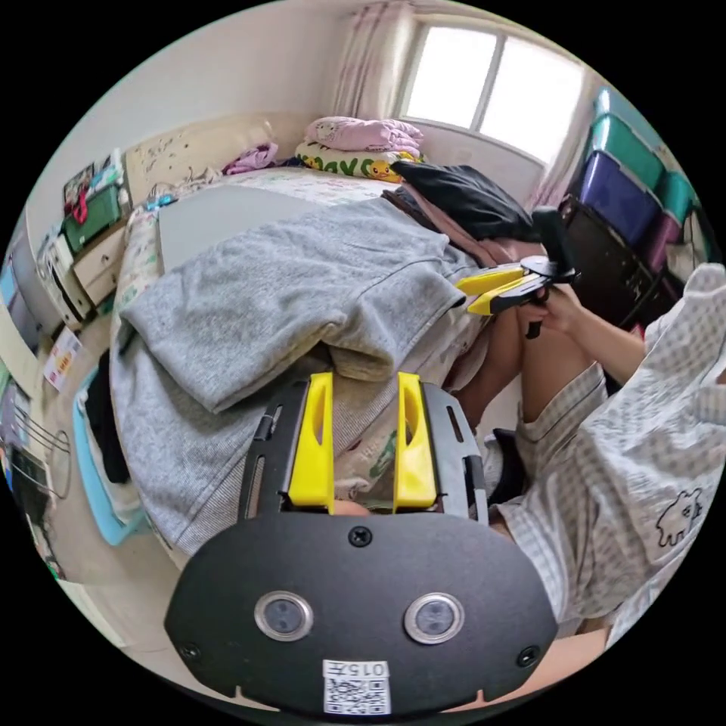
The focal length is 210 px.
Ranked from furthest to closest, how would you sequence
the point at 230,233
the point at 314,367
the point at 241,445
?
the point at 230,233 → the point at 314,367 → the point at 241,445

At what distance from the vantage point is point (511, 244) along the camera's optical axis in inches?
17.81

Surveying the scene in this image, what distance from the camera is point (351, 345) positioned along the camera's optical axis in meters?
0.20

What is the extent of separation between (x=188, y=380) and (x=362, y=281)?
22.5 cm

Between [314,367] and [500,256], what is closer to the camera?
[314,367]

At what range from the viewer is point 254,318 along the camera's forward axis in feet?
0.66

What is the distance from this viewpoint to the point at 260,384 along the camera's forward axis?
16.6cm

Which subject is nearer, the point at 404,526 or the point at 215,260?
the point at 404,526

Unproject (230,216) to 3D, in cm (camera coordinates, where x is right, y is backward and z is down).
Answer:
(-40.4, -45.3, -45.3)

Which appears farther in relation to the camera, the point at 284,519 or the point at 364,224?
the point at 364,224

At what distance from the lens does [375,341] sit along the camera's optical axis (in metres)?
0.21

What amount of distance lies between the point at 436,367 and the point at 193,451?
0.33 m

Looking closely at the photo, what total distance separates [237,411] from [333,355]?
0.342 ft

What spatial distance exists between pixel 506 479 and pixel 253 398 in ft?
1.77

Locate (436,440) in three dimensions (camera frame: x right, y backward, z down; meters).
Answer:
(0.028, -0.080, 0.028)

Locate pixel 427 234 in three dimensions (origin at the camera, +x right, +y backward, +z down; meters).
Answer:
(0.134, -0.398, -0.294)

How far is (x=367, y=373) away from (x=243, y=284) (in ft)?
0.62

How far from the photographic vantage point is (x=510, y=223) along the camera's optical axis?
0.42 metres

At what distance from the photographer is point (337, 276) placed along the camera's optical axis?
25.8 cm

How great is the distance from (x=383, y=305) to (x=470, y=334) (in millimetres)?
322

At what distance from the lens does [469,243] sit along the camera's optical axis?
463mm

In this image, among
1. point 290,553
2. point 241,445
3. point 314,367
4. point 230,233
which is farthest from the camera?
point 230,233

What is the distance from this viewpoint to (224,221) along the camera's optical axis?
431mm
